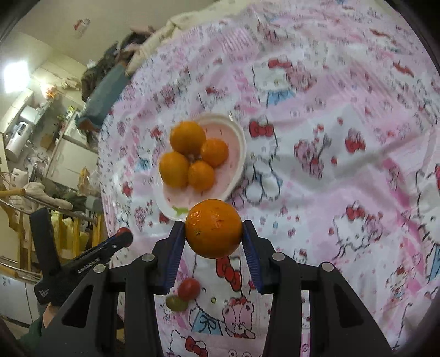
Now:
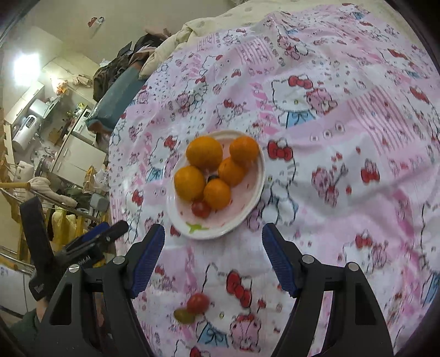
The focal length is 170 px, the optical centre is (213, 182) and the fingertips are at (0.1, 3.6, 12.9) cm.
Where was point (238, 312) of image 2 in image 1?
[230, 296]
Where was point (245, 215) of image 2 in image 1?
[228, 192]
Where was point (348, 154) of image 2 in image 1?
[330, 126]
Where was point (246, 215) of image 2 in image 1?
[229, 192]
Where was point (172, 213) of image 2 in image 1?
[160, 200]
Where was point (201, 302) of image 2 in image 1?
[193, 288]
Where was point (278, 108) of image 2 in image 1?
[258, 89]
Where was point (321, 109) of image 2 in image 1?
[301, 86]
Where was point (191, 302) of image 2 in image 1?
[183, 289]
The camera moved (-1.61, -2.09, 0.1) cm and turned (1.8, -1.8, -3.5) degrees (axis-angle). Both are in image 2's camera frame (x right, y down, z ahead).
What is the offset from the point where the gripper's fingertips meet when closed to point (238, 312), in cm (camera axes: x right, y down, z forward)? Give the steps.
Same point in image 1: (230, 296)
Lens distortion: too large to triangulate
Depth ~ 17.8 cm
Right of the camera ~ 3.4 cm
Down from the camera ~ 17.5 cm
Offset = (right, down, depth) - fingertips = (3.4, 17.5, 17.8) - (0.1, 3.6, 12.9) = (3.3, 13.9, 4.9) cm
If I closed now, would that point be between the fingertips? no
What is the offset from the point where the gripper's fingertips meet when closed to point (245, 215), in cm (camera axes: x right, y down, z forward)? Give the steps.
Same point in image 1: (228, 192)
Lens distortion: small
Corrected for the turn = (228, 192) rotated by (-1.8, 1.8, 3.5) degrees = (233, 198)
Parallax in y = 198 - 215 = -17 px
Pixels from centre = 198 - 182 = 16 px
Depth = (focal length * move down - pixels from centre * move ahead) / parallax = (170 * (-2.09) - 16 * 0.1) / (-17) = (-355.3 - 1.6) / (-17) = -356.9 / (-17) = 21.0 cm
Right of the camera = (x - centre x) * depth / focal length = (245 - 213) * 21.0 / 170 = 4.0 cm
Down from the camera = (y - centre y) * depth / focal length = (215 - 182) * 21.0 / 170 = 4.1 cm
Offset = (right, down, depth) - fingertips = (4.0, 4.1, 21.0) - (0.1, 3.6, 12.9) = (3.9, 0.5, 8.1) cm
If I closed now, would that point be between the fingertips? no
